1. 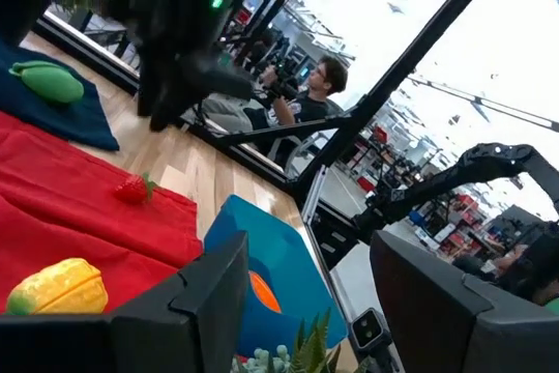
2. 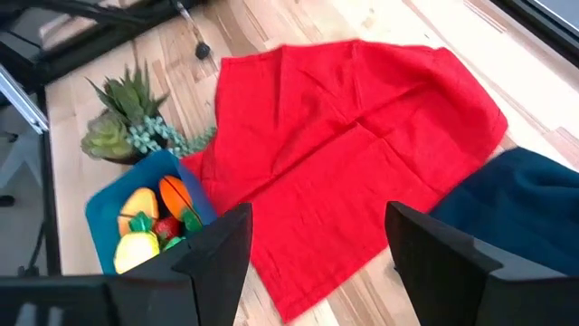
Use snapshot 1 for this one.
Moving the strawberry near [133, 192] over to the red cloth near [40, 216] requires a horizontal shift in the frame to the left.
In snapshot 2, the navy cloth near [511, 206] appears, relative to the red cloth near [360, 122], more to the right.
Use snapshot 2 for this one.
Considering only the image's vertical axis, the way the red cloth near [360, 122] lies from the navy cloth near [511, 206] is up.
